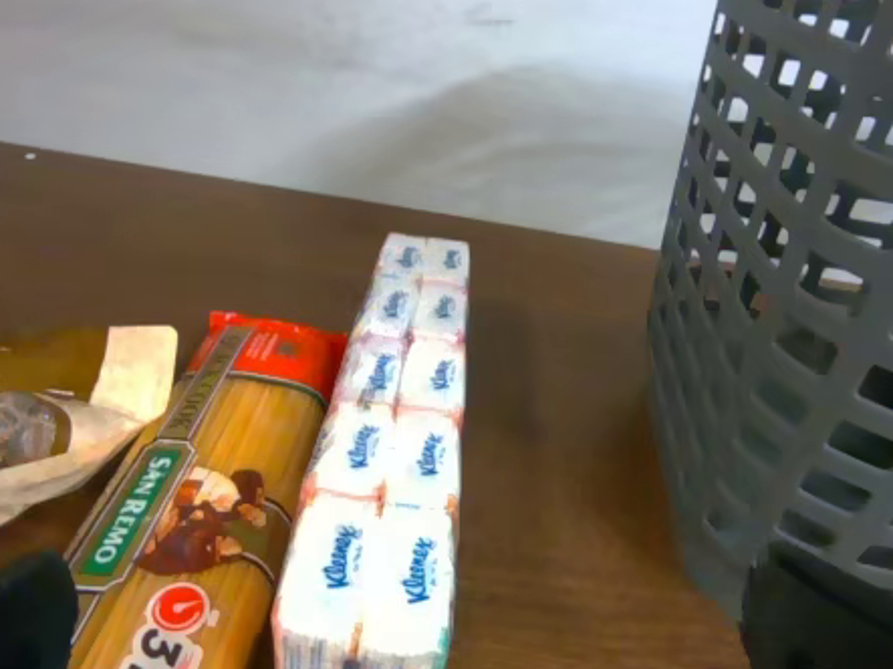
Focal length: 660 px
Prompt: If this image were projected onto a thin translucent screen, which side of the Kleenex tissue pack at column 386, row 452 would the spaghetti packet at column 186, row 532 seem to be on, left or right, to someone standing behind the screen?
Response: right

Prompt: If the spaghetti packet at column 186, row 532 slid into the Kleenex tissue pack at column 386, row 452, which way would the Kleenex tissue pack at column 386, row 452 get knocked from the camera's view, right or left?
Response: right

